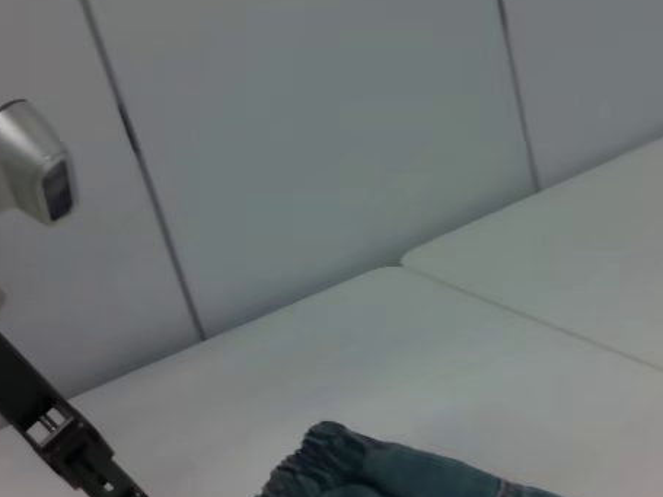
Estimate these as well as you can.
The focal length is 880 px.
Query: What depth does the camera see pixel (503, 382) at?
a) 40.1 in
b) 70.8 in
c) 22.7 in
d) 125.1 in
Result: c)
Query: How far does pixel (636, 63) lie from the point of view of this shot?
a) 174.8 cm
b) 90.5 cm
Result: b)
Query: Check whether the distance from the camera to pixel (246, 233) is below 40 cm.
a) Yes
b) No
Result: b)
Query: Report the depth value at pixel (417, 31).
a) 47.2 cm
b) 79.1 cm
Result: b)
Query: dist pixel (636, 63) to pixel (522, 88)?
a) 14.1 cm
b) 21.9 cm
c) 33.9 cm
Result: a)
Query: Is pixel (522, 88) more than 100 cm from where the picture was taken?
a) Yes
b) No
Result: b)
